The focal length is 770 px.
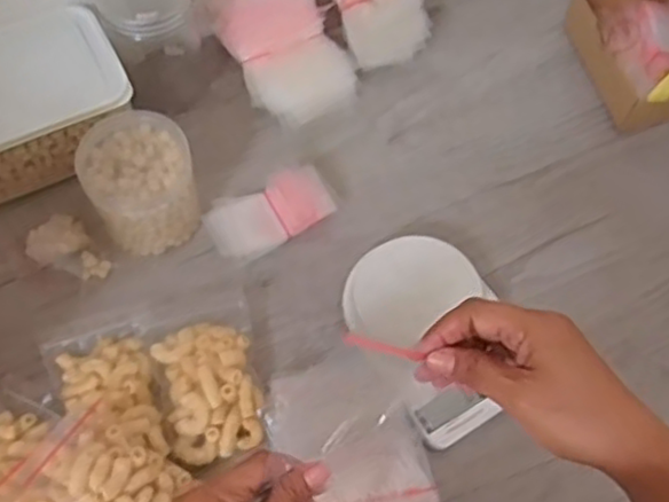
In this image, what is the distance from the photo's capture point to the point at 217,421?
63.9cm

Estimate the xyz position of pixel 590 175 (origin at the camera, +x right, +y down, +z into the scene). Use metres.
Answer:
(0.262, -0.076, 0.797)

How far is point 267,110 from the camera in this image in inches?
31.10

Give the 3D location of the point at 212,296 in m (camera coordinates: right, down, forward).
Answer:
(-0.111, 0.042, 0.702)

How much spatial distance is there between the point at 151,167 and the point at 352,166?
0.650ft

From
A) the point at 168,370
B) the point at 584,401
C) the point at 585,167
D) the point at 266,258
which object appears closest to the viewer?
the point at 584,401

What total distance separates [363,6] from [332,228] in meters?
0.233

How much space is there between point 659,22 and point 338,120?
0.357m

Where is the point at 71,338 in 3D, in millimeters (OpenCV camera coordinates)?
(-231, 78, 678)

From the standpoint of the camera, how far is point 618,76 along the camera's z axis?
0.791 m

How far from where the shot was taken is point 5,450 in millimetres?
619

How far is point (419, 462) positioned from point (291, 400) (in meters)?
0.115

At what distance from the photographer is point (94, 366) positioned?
2.154 ft

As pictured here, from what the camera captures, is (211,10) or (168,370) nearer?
(168,370)

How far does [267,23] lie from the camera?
31.62 inches

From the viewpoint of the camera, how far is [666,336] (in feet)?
2.391

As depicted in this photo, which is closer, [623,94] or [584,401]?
[584,401]

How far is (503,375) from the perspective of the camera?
0.414 metres

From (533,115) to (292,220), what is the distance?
28.3 cm

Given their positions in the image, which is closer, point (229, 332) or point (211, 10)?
point (229, 332)

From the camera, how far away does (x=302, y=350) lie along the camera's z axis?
697 mm

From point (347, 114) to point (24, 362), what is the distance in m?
0.389

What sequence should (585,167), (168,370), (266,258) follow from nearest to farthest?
(168,370), (266,258), (585,167)
